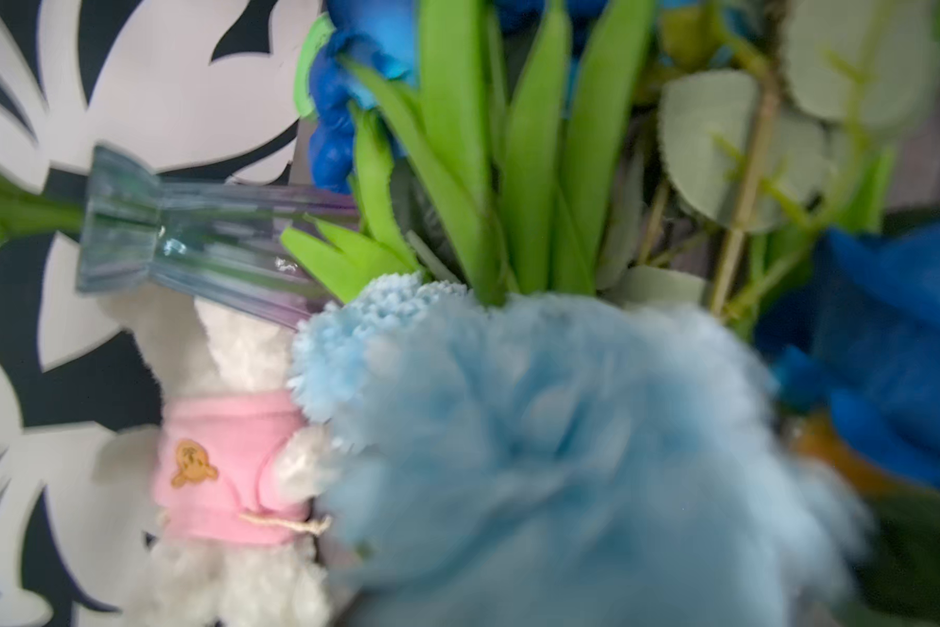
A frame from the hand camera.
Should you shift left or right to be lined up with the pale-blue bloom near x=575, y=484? right
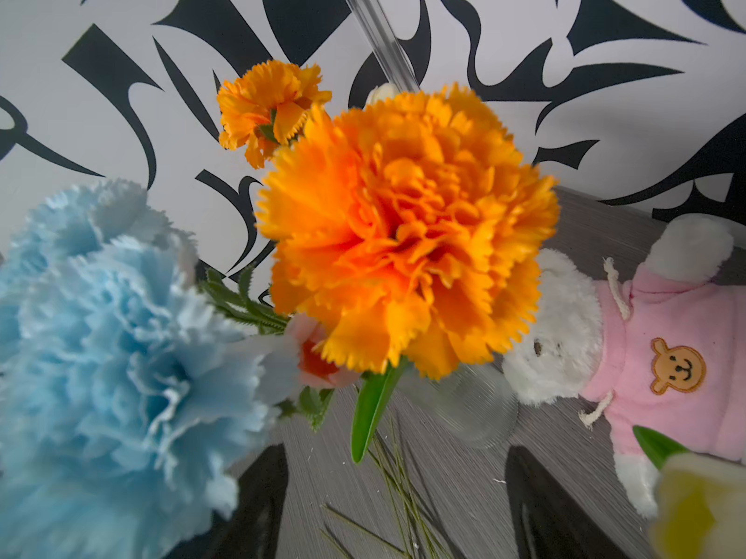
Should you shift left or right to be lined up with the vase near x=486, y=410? right
